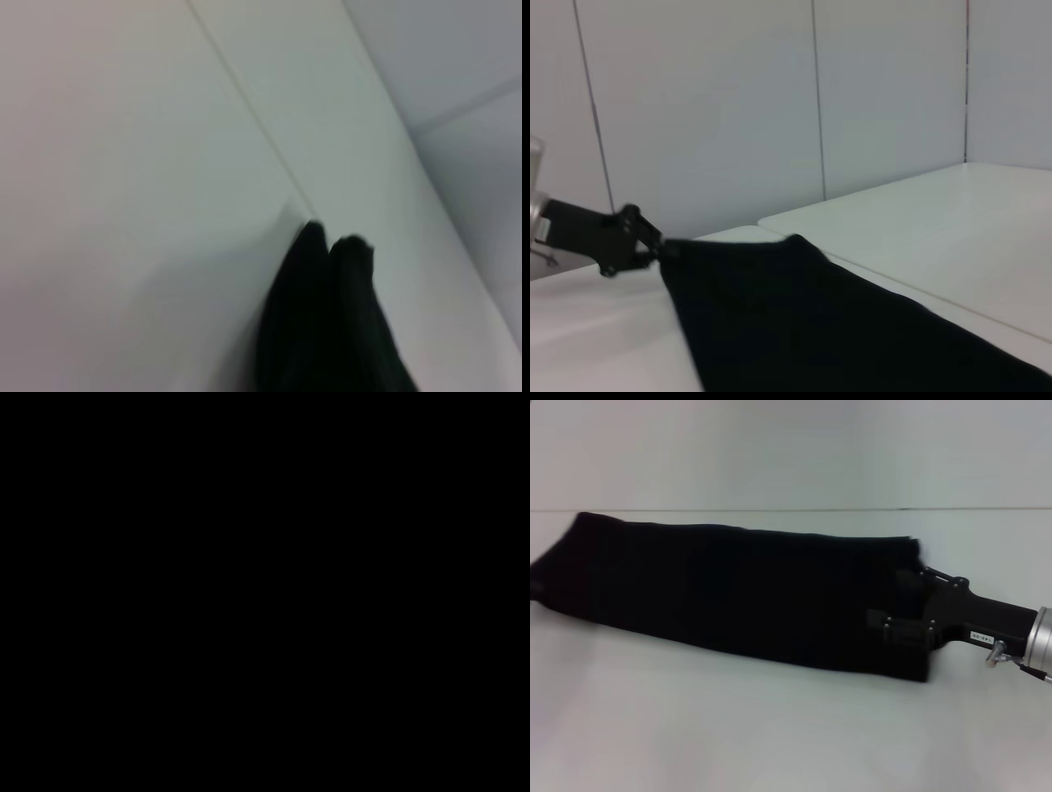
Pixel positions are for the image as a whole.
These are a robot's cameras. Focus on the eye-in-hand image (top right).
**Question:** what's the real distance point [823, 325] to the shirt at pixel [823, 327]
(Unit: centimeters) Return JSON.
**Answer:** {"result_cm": 0.5}

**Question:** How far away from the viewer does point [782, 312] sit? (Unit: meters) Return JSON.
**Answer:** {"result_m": 0.514}

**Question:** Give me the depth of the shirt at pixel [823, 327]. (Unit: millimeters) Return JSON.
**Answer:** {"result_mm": 477}

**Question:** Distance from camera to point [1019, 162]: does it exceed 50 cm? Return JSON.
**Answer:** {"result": true}

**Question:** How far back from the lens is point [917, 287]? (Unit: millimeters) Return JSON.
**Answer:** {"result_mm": 549}

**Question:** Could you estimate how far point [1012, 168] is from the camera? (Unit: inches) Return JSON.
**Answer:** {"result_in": 41.8}

